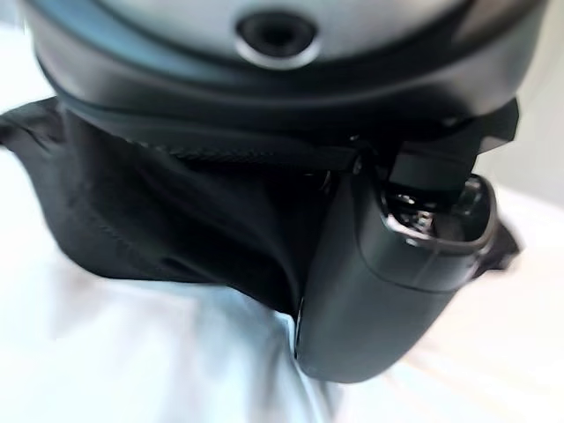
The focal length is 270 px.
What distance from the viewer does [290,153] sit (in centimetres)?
6.3

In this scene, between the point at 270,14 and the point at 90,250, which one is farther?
the point at 90,250

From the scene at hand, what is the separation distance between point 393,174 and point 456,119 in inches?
0.65

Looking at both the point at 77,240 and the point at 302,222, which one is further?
the point at 77,240

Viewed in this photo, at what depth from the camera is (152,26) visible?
0.041m

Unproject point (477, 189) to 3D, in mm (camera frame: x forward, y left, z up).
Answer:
(61, -42, 7)

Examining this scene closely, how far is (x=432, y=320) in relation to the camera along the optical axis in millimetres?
70

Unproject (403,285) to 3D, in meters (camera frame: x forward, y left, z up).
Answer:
(0.061, -0.025, -0.014)

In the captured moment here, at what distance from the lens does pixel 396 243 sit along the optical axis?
0.055m

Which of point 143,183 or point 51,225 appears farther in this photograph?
point 51,225

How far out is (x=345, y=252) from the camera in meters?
0.069

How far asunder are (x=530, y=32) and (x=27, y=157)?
0.232m

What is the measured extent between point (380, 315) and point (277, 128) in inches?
2.15

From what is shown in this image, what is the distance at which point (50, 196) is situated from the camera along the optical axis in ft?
0.535

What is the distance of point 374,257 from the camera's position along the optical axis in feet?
0.198

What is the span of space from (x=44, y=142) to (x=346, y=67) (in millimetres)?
189

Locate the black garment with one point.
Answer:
[177,219]

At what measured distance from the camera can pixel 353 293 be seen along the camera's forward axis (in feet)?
0.232
